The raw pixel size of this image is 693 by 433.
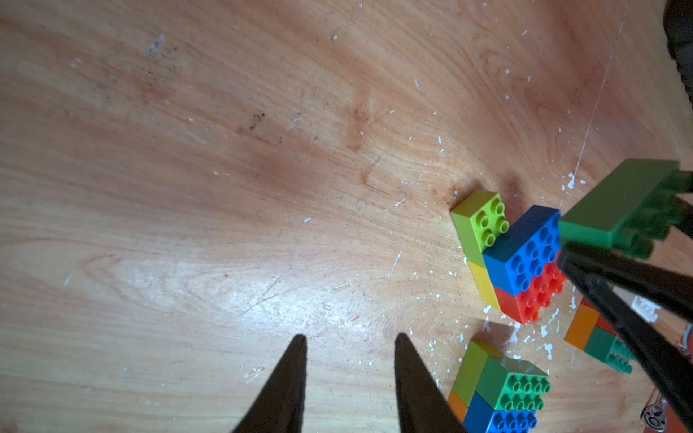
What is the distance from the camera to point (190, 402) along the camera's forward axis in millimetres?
142

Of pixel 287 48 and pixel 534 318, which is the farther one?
pixel 534 318

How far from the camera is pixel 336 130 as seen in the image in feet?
0.48

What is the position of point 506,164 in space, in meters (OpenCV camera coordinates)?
(0.135, -0.037, 0.209)

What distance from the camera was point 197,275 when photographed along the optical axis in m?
0.13

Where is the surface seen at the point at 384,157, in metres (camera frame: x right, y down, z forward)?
(0.023, -0.033, 0.163)

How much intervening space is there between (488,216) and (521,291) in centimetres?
6.1

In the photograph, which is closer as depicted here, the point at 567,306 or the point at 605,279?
the point at 605,279

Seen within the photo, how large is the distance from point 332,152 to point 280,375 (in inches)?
4.34

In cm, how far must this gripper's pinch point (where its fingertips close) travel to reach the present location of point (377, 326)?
9.7

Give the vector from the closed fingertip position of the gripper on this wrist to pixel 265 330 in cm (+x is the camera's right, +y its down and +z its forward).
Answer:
(-5.3, 2.0, 5.6)

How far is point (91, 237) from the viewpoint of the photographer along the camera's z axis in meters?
0.11

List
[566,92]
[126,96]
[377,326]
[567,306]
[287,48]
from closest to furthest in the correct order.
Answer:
[126,96]
[287,48]
[377,326]
[566,92]
[567,306]

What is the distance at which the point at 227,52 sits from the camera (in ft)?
0.40

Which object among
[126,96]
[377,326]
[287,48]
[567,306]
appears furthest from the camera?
[567,306]

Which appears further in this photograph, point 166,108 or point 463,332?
point 463,332

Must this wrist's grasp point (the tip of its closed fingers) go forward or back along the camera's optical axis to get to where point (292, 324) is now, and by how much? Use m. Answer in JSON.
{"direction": "forward", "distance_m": 0.063}

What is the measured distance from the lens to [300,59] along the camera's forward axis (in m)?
0.13

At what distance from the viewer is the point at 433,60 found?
6.50 inches

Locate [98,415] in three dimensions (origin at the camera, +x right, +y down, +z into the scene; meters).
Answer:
(-0.130, 0.099, 0.125)

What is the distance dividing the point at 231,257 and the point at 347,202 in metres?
0.07

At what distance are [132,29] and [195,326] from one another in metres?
0.14

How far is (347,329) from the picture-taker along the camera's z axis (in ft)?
0.57

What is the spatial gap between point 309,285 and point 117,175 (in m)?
0.11

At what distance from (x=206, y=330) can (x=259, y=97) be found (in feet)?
0.41

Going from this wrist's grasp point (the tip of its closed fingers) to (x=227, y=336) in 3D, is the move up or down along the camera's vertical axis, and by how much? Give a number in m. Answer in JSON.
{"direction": "down", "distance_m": 0.019}

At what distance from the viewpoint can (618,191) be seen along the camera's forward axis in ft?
0.42
